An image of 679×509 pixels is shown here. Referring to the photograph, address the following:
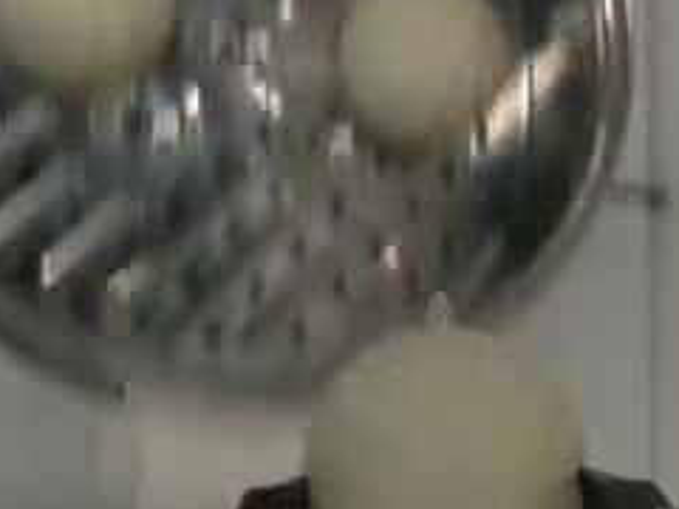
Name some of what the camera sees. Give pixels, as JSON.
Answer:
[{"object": "bun", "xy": [437, 445]}]

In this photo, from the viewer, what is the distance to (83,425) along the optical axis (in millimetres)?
486

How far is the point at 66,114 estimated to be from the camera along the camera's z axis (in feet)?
1.199

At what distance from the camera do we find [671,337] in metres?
0.614

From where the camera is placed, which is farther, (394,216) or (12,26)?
(394,216)

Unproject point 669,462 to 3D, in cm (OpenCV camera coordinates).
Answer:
(21.9, 13.8, 60.1)

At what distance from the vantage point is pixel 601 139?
35.8 cm

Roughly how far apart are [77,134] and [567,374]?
34.7 cm

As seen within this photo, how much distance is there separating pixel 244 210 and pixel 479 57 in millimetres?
112

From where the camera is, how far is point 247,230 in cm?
38.1

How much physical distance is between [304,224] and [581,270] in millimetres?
271

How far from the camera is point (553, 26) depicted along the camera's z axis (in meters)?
0.389

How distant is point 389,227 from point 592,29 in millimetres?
117

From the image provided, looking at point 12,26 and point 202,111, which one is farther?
point 202,111

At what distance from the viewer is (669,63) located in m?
0.654

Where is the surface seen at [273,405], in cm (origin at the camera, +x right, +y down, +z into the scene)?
(-2.2, 5.1, 31.2)

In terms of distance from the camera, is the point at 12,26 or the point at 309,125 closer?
the point at 12,26

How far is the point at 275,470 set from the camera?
1.020 ft
